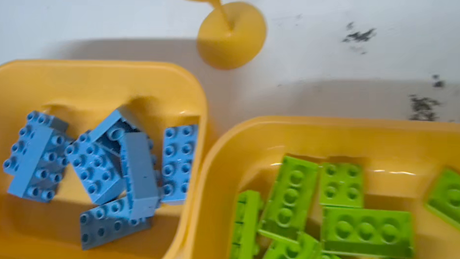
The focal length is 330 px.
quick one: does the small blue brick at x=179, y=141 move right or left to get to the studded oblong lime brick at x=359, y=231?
right
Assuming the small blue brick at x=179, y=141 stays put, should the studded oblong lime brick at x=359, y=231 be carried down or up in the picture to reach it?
up
